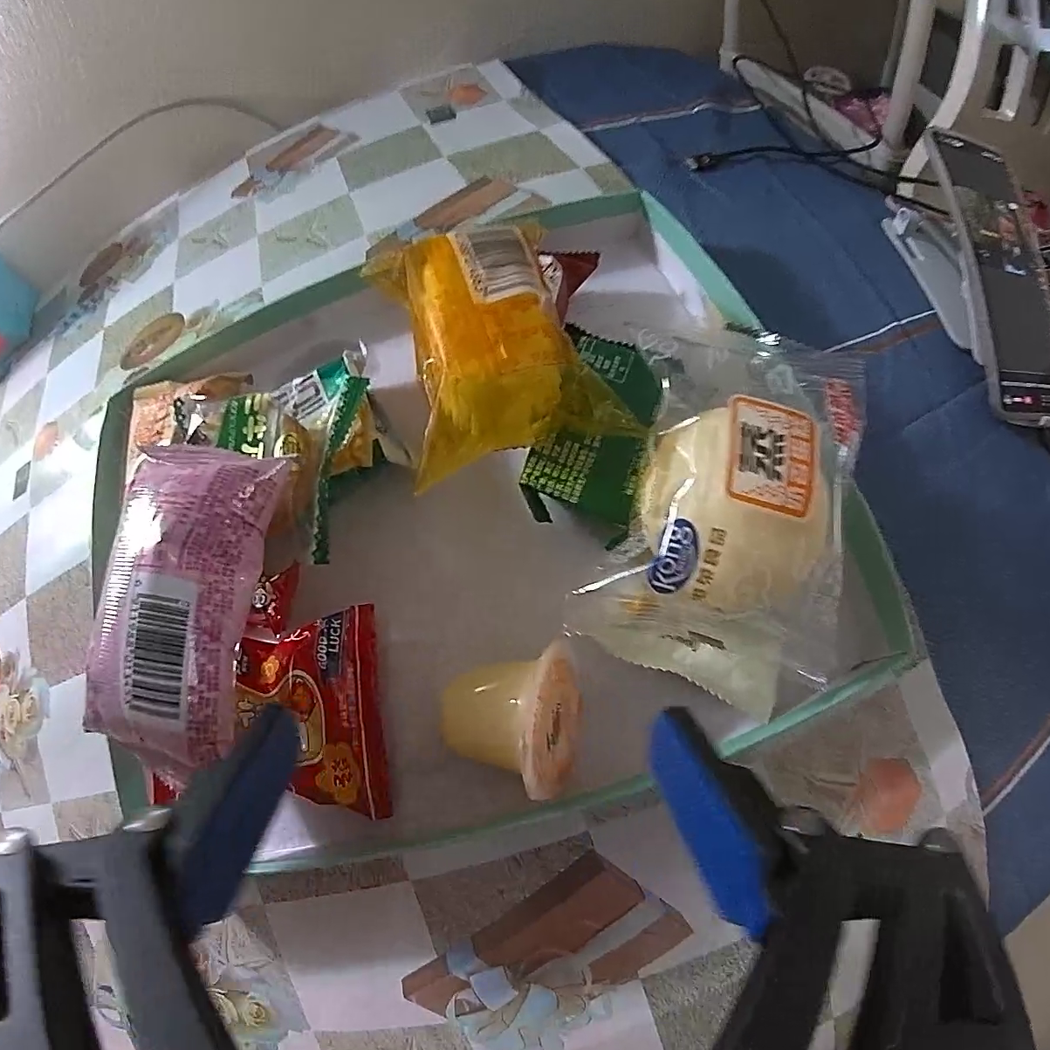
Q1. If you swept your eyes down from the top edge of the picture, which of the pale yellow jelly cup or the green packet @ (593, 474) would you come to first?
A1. The green packet

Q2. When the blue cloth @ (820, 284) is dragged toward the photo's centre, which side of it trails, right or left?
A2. Right

